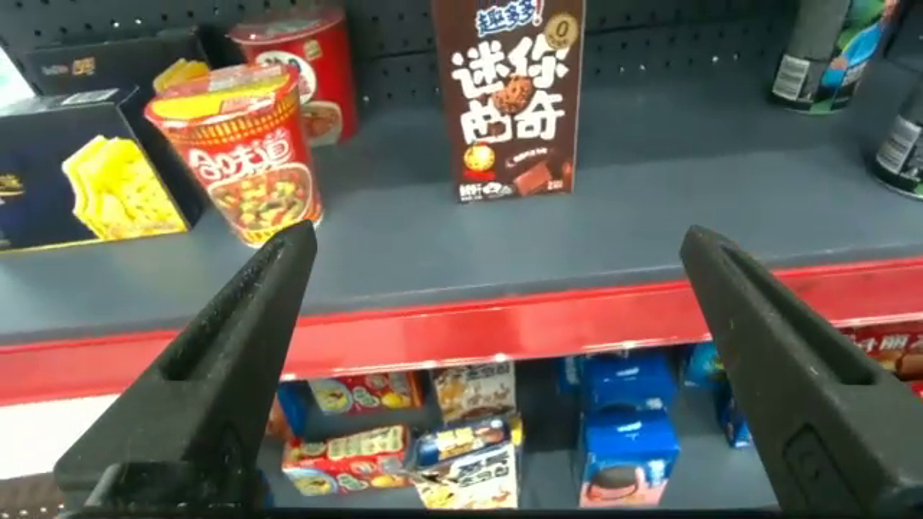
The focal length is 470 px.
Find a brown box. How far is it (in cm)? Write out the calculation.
Position in the image: (508, 41)
Opposite edges: (444, 100), (577, 100)
Size in pixels = 577 - 444 = 133 px
Real size: about 8.8 cm
Distance = focal length * real size / size in pixels = 470 * 8.8 / 133 = 31.1 cm
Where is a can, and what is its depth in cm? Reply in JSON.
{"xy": [296, 38], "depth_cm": 37.5}
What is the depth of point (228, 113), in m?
0.27
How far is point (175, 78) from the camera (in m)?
0.44
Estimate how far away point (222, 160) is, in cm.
28.4
